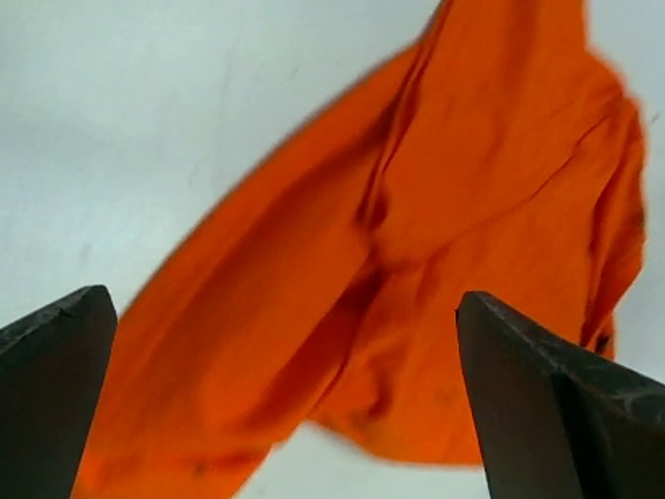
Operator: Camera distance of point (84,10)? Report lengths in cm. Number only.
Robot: 22.1
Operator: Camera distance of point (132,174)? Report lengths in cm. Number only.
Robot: 25.5
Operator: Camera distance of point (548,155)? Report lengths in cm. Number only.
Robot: 39.4
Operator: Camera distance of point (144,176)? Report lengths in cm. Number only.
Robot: 25.8
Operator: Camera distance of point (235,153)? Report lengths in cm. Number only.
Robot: 27.8
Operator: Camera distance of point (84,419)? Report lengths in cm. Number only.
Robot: 13.3
